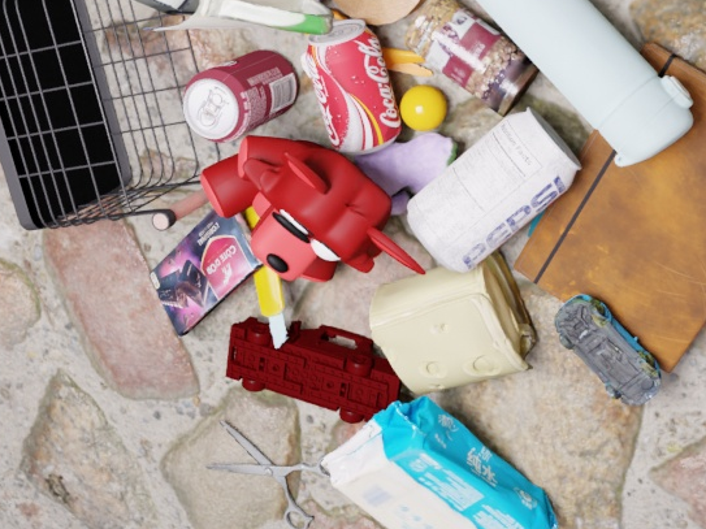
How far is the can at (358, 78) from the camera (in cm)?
102.0
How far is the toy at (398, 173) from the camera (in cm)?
105.4
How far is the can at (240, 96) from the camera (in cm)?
104.1
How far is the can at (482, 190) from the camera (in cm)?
98.9
